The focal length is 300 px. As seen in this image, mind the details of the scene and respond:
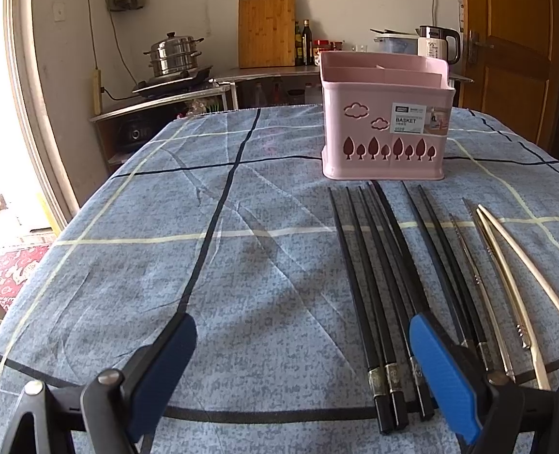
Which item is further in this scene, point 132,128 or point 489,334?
point 132,128

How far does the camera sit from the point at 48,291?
21.3 centimetres

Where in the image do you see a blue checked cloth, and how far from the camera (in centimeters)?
(160, 268), 22.9 centimeters

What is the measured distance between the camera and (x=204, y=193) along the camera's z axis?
12.68 inches

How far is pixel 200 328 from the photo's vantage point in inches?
6.98

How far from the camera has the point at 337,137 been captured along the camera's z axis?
0.998 feet

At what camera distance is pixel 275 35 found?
53.41 inches

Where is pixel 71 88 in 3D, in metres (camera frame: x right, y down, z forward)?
(-0.967, -0.634, 1.007)

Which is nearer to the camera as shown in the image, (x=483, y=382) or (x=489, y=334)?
(x=483, y=382)

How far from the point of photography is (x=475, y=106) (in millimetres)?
1225

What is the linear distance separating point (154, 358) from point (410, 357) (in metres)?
0.135

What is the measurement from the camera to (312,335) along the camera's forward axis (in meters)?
0.167

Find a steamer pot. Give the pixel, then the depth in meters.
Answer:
(173, 55), 1.190 meters

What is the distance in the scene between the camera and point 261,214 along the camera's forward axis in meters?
0.277

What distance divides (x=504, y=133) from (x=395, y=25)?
1303 millimetres

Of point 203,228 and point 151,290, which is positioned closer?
point 151,290

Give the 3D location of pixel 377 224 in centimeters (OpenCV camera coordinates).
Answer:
(8.5, -0.2, 24.9)

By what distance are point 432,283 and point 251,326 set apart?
12.8cm

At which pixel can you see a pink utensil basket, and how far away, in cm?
[383,128], 29.1 cm

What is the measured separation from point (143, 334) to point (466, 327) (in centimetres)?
21.1
